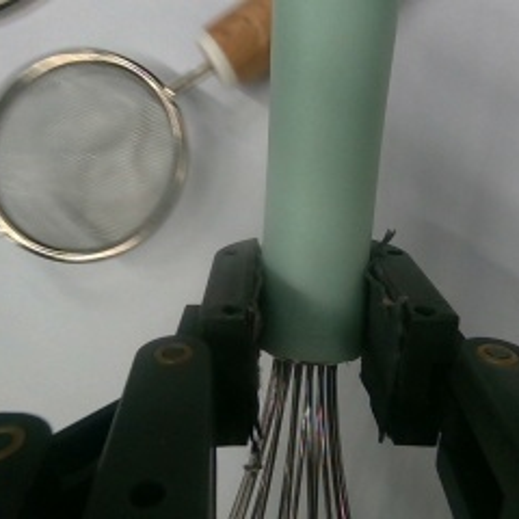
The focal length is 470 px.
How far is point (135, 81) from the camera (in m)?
0.154
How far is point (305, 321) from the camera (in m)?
0.091
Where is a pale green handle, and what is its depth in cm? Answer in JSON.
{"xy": [334, 42], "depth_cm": 7.7}
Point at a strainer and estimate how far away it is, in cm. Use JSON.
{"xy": [81, 161], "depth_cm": 18.3}
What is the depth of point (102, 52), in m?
0.153
